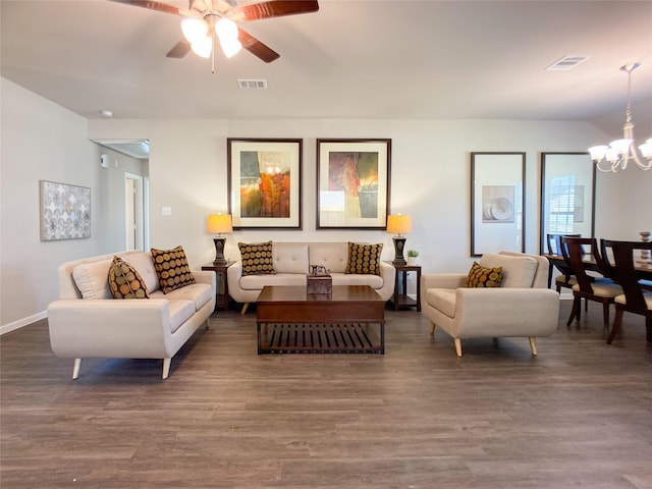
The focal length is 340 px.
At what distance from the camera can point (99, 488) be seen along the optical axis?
1.47 metres

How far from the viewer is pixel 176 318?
2662mm

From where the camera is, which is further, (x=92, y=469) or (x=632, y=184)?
(x=632, y=184)

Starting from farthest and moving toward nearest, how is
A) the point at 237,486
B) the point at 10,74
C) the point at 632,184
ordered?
the point at 632,184 > the point at 10,74 > the point at 237,486

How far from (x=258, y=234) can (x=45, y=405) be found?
3.29 metres

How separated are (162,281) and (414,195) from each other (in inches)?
143

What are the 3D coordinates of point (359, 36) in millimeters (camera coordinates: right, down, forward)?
(263, -1657, 2711)

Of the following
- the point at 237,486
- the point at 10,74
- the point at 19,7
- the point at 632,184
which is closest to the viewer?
the point at 237,486

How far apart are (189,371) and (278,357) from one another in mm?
705

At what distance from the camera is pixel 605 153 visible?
3.93 meters

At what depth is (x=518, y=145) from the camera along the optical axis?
513 cm

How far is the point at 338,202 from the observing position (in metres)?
5.09

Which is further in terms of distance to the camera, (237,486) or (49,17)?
(49,17)

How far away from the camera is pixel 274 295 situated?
126 inches

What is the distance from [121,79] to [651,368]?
5.54 meters

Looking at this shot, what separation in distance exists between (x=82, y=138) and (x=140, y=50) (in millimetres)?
2659

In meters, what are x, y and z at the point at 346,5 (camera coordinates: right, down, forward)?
(0.14, -1.64, 2.34)

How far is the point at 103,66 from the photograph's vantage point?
3291 millimetres

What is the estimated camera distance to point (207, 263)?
512 cm

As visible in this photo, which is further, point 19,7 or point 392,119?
point 392,119

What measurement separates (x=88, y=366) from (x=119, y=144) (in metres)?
3.87

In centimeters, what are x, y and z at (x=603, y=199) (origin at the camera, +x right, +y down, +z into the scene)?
(421, -69, 517)

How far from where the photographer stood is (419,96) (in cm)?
405
